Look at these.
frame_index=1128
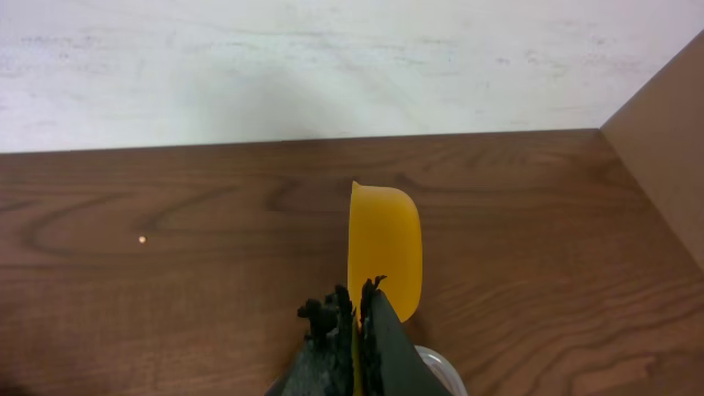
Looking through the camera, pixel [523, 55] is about 43.6 centimeters away.
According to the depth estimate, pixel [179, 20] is 31.2 centimeters from the camera.
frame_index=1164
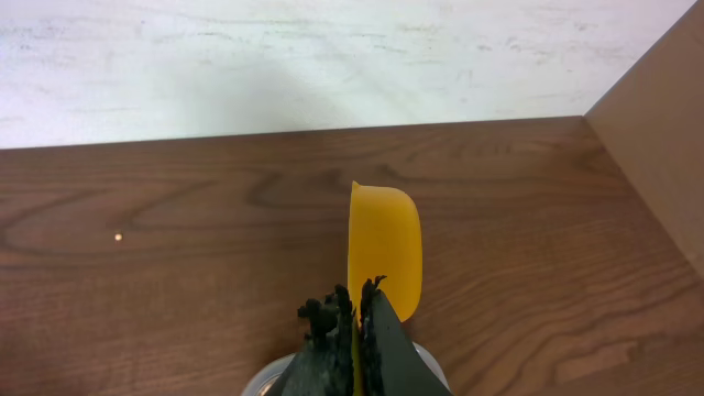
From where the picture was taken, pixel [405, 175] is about 47.2 centimeters away.
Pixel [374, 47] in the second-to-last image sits 38.0 centimeters from the camera.
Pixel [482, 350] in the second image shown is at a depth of 36.9 centimeters.
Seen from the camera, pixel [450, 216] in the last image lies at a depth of 45.1 centimeters.
